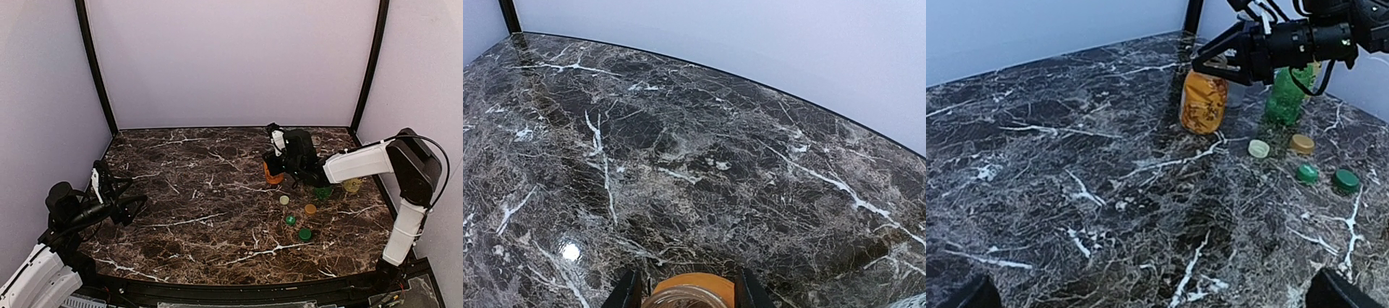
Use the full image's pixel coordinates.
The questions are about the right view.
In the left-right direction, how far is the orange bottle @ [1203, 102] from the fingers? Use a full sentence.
The left-right offset of the orange bottle @ [1203, 102] with respect to the end effector is 2.8 inches to the right.

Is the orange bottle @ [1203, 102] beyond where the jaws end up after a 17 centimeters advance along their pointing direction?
yes

